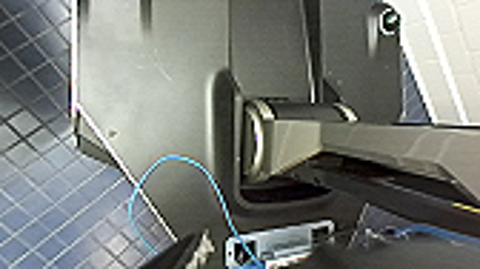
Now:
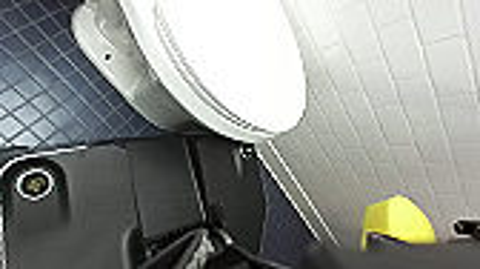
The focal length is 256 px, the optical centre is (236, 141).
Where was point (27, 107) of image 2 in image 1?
out of view
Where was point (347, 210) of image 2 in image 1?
out of view
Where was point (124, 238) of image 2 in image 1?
[209, 77]
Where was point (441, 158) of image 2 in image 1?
out of view
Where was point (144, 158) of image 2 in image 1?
out of view
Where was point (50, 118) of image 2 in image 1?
out of view
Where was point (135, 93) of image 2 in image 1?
out of view
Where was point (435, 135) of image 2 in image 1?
out of view
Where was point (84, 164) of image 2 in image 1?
out of view
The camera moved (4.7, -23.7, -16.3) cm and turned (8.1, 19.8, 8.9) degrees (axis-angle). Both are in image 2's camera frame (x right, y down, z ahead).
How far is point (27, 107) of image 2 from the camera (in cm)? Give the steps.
Match in image 1: out of view, so can't triangulate
Depth by eye ≈ 68.1 cm
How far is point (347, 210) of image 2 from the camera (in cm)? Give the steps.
Match in image 1: out of view, so can't triangulate
Depth by eye ≈ 123.4 cm
